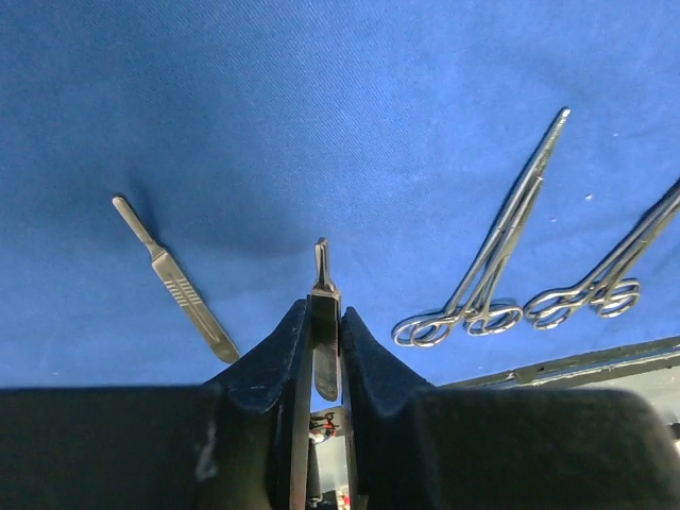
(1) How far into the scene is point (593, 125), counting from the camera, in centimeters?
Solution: 13.8
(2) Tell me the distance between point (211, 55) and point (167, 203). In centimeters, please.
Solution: 5.1
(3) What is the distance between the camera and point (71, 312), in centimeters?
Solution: 17.1
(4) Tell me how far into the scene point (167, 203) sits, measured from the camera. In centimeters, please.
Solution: 13.3
